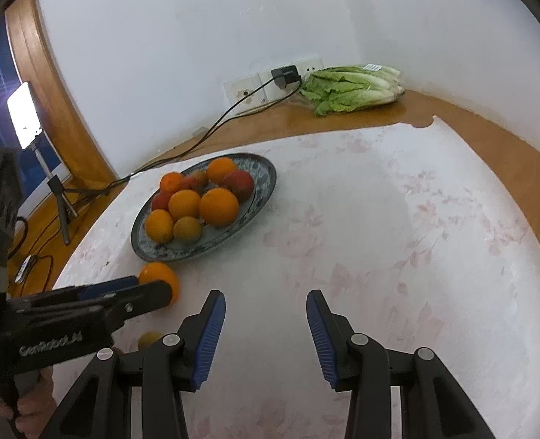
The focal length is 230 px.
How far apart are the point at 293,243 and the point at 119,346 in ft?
0.583

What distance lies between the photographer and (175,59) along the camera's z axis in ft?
1.293

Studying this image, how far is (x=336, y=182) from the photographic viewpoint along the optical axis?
0.224m

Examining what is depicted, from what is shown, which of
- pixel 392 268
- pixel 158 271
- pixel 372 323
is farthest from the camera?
pixel 158 271

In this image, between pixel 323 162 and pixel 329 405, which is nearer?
pixel 329 405

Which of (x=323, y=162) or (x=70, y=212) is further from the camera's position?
(x=70, y=212)

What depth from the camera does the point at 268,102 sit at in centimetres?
52.5

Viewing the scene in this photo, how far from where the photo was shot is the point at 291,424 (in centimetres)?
8.7

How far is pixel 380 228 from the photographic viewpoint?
0.166 m

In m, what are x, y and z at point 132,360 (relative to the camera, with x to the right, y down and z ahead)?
(-0.051, 0.051, 0.062)

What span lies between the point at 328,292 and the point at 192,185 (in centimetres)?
18.1

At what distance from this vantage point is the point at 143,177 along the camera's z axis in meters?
0.415

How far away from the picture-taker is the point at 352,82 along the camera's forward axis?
1.186 feet

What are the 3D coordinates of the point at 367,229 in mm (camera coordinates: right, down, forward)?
(76, 7, 170)

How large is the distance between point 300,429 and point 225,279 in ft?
0.402

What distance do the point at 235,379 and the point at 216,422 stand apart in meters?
0.032

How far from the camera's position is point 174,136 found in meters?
0.493

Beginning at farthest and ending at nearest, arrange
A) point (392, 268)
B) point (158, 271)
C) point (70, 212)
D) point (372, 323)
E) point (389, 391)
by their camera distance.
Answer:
point (70, 212) → point (158, 271) → point (392, 268) → point (372, 323) → point (389, 391)

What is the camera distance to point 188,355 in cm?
6.8

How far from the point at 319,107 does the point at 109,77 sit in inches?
18.16

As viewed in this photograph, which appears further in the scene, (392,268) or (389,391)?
(392,268)

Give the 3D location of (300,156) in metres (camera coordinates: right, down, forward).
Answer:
(0.039, -0.079, 0.281)

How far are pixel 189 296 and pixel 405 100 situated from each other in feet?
1.710
